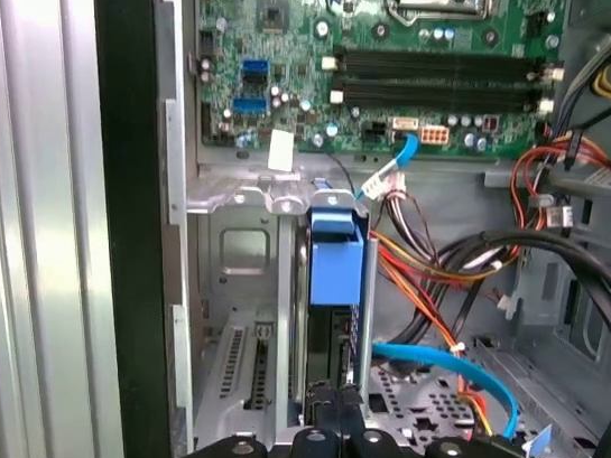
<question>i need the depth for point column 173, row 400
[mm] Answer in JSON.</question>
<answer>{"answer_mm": 177}</answer>
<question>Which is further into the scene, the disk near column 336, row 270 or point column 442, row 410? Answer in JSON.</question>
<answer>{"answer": "point column 442, row 410"}</answer>
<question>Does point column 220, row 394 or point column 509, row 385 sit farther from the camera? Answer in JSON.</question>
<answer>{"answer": "point column 509, row 385"}</answer>
